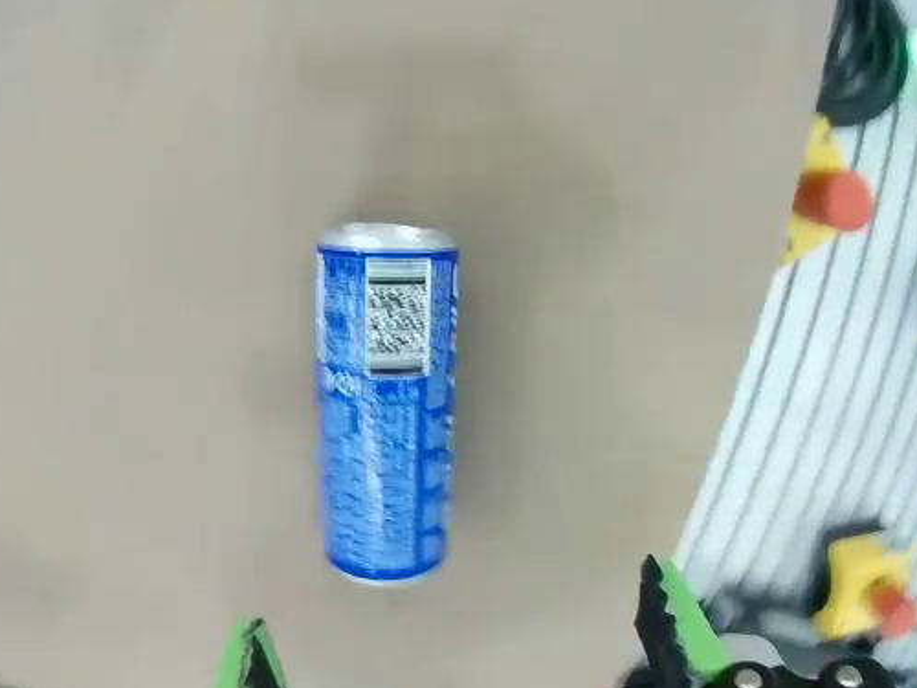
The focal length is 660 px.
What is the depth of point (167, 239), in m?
0.258
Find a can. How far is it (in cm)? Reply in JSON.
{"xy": [386, 294], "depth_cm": 21.9}
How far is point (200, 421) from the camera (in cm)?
28.5
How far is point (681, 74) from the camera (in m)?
0.242
